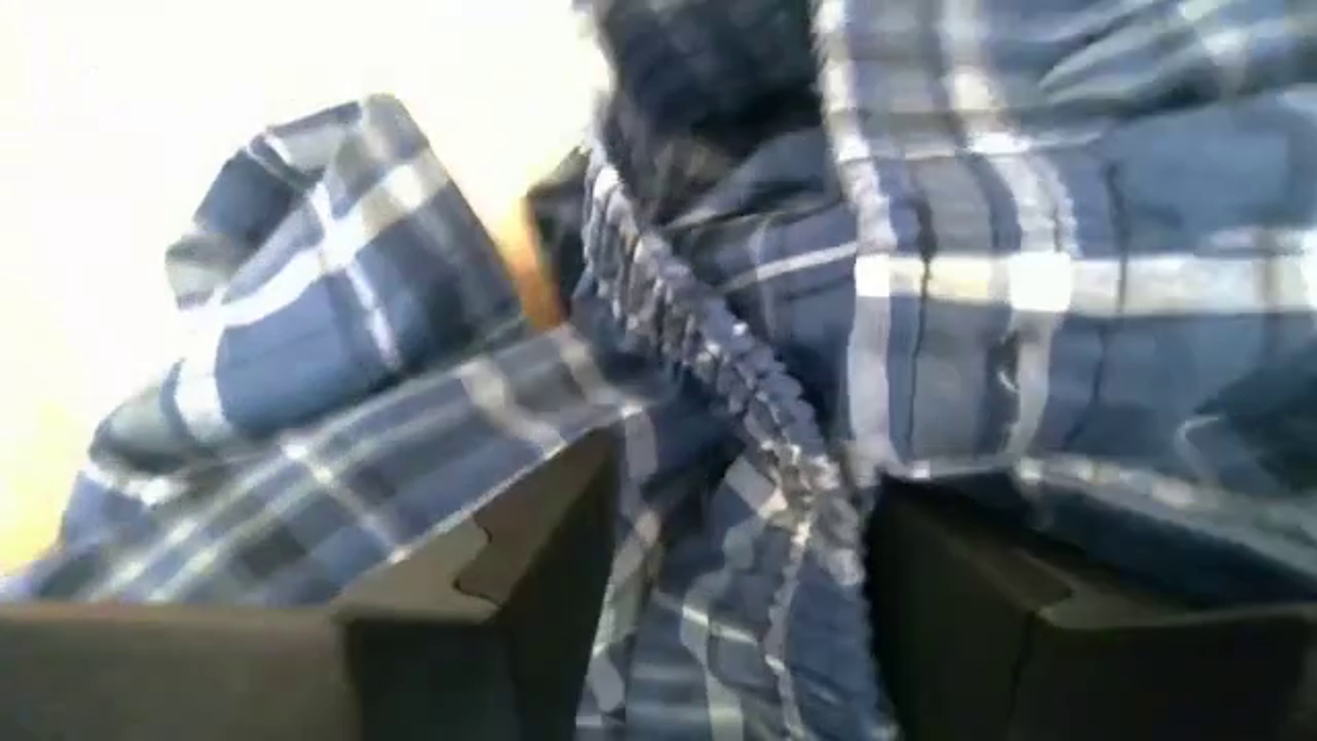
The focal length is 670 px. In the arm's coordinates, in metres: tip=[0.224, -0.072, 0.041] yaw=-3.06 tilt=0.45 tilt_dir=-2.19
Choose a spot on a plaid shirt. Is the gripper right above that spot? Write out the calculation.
Plaid shirt: at (957, 280)
Where the gripper would land: (716, 483)
Error right in the picture: about 0.014 m
Error up in the picture: about 0.030 m
Picture right, in the arm's axes = (cos(yaw), sin(yaw)) = (cos(-3.06), sin(-3.06)) = (-0.997, -0.082)
Picture up, in the arm's axes = (-sin(yaw), cos(yaw)) = (0.082, -0.997)
Move = error right * picture right + error up * picture up = 0.014 * (-0.997, -0.082) + 0.030 * (0.082, -0.997) = (-0.011, -0.031) m
Goal = tip + move = (0.224, -0.072) + (-0.011, -0.031) = (0.213, -0.103) m
Distance to move = sqrt((-0.011)^2 + (-0.031)^2) = 0.033 m
Lined up (within 0.02 m)? 0.033 >= 0.02, so no
